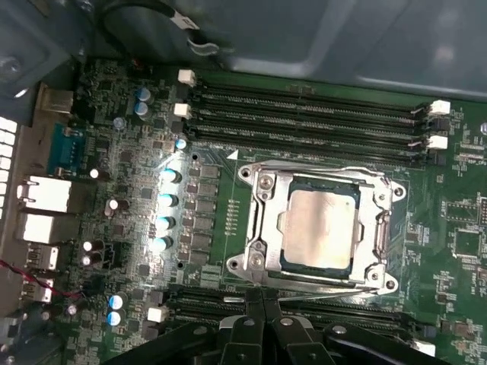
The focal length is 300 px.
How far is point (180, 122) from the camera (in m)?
0.17
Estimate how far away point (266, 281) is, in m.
0.18
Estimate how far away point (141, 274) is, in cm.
18.0
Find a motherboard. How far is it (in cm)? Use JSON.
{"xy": [137, 99], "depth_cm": 18.9}
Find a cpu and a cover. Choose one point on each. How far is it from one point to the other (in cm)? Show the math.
Cpu: at (318, 230), depth ≈ 17.5 cm
Cover: at (262, 227), depth ≈ 17.8 cm
Offset in the image plane ≈ 3.2 cm
Depth offset = 17.8 − 17.5 = 0.3 cm
Distance = √(offset in the image plane² + depth offset²) = √(3.2² + 0.3²) = 3.2 cm
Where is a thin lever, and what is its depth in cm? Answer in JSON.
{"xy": [332, 295], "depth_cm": 17.8}
